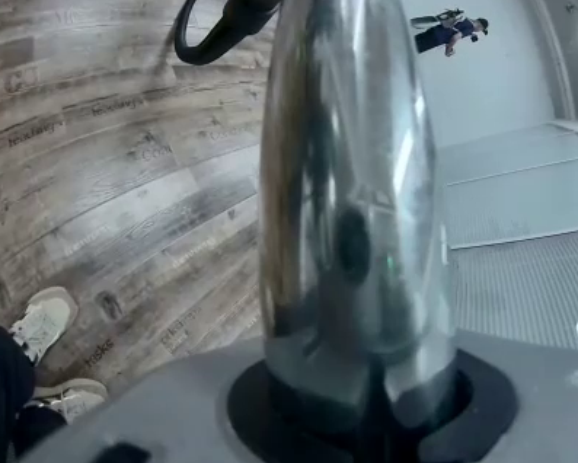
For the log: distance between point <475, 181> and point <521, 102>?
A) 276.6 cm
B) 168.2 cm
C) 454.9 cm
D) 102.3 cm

A

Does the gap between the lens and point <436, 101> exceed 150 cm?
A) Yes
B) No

A

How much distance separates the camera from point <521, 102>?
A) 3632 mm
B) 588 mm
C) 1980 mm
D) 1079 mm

C

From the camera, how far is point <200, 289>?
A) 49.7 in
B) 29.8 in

B

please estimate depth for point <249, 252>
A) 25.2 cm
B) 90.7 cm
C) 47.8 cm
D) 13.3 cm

B

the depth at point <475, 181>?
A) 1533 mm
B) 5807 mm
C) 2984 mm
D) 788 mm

A

